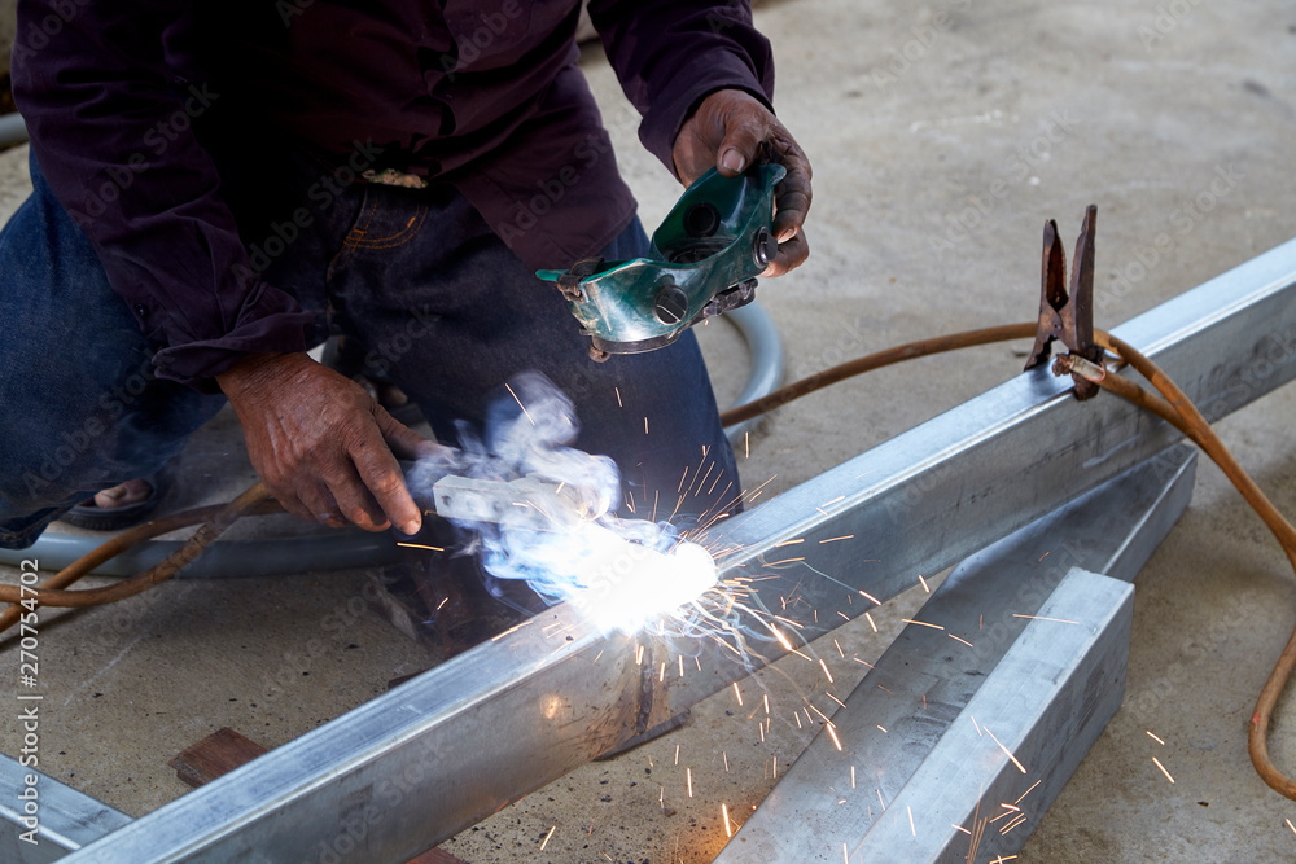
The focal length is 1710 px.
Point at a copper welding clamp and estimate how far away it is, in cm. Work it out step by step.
Pixel: (1068, 306)
Endpoints: (1076, 397), (1089, 205)
Size in pixels = √((1089 - 1076)² + (397 - 205)²) = 192 px
True size ≈ 15.2 cm
Depth = focal length · true size / size in pixels = 1710 · 15.2 / 192 = 135.4 cm
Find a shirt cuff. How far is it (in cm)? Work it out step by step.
Pixel: (235, 349)
Endpoints: (154, 373), (316, 321)
Size in pixels = √((316 - 154)² + (373 - 321)²) = 170 px
True size ≈ 12.3 cm
Depth = focal length · true size / size in pixels = 1710 · 12.3 / 170 = 123.7 cm
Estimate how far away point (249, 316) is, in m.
1.24
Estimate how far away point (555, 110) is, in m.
1.44
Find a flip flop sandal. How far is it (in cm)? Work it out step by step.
Pixel: (122, 512)
Endpoints: (61, 521), (170, 487)
Size in pixels = √((170 - 61)² + (521 - 487)²) = 114 px
True size ≈ 10.6 cm
Depth = focal length · true size / size in pixels = 1710 · 10.6 / 114 = 159.0 cm
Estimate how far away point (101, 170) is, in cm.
123.8
